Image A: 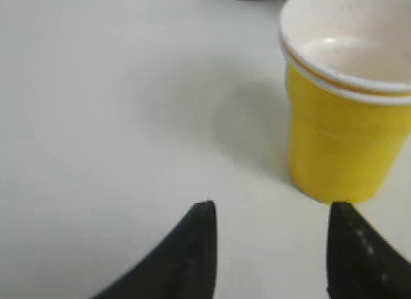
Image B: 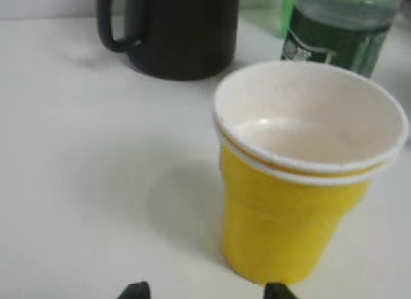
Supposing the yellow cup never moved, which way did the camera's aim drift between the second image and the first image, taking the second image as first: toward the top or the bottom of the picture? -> The bottom.
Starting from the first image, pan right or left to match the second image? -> Right.
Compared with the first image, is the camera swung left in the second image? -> No.
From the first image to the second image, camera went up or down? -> Up.
